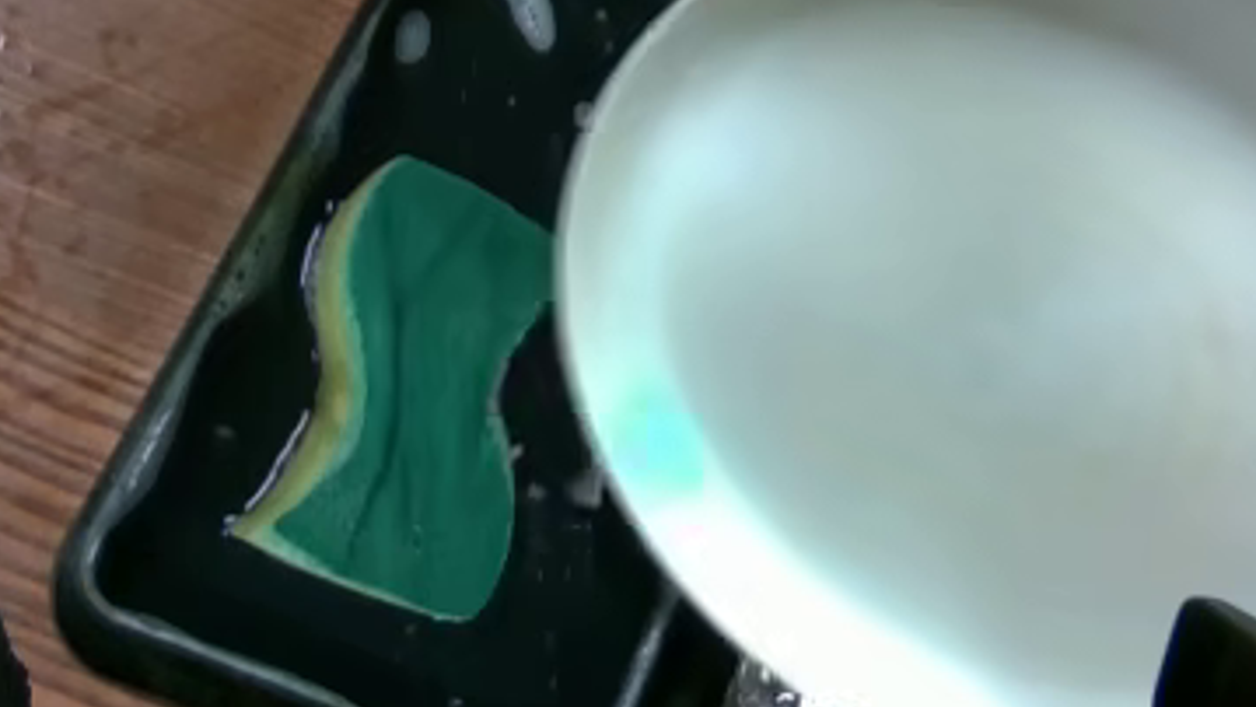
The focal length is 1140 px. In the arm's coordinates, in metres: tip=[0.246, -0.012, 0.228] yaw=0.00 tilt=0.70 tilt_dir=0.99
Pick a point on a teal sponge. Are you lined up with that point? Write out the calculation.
Teal sponge: at (407, 386)
Where the gripper would land if lowered vertically: (220, 472)
Offset right in the picture ~ 0.046 m
Offset up in the picture ~ 0.024 m
Picture right, in the arm's axes = (cos(yaw), sin(yaw)) = (cos(0.00), sin(0.00)) = (1.000, 0.000)
Picture up, in the arm's axes = (-sin(yaw), cos(yaw)) = (0.000, 1.000)
Move = offset right * picture right + offset up * picture up = 0.046 * (1.000, 0.000) + 0.024 * (0.000, 1.000) = (0.046, 0.024) m
New position = tip + move = (0.246, -0.012) + (0.046, 0.024) = (0.292, 0.012) m
Distance to move = sqrt(0.046**2 + 0.024**2) = 0.052 m
Lined up (within 0.02 m)? 0.052 >= 0.02, so no
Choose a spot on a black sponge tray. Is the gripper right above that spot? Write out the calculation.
Black sponge tray: at (155, 558)
Where the gripper would land if lowered vertically: (220, 472)
Offset right in the picture ~ -0.016 m
Offset up in the picture ~ -0.022 m
Picture right, in the arm's axes = (cos(yaw), sin(yaw)) = (cos(0.00), sin(0.00)) = (1.000, 0.000)
Picture up, in the arm's axes = (-sin(yaw), cos(yaw)) = (0.000, 1.000)
Move = offset right * picture right + offset up * picture up = -0.016 * (1.000, 0.000) + (-0.022) * (0.000, 1.000) = (-0.016, -0.022) m
New position = tip + move = (0.246, -0.012) + (-0.016, -0.022) = (0.230, -0.034) m
Distance to move = sqrt((-0.016)**2 + (-0.022)**2) = 0.027 m
Lined up (within 0.02 m)? 0.027 >= 0.02, so no
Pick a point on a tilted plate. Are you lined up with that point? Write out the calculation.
Tilted plate: at (1082, 330)
Where the gripper would land if lowered vertically: (220, 472)
Offset right in the picture ~ 0.130 m
Offset up in the picture ~ 0.035 m
Picture right, in the arm's axes = (cos(yaw), sin(yaw)) = (cos(0.00), sin(0.00)) = (1.000, 0.000)
Picture up, in the arm's axes = (-sin(yaw), cos(yaw)) = (0.000, 1.000)
Move = offset right * picture right + offset up * picture up = 0.130 * (1.000, 0.000) + 0.035 * (0.000, 1.000) = (0.130, 0.035) m
New position = tip + move = (0.246, -0.012) + (0.130, 0.035) = (0.376, 0.023) m
Distance to move = sqrt(0.130**2 + 0.035**2) = 0.135 m
Lined up (within 0.02 m)? 0.135 >= 0.02, so no
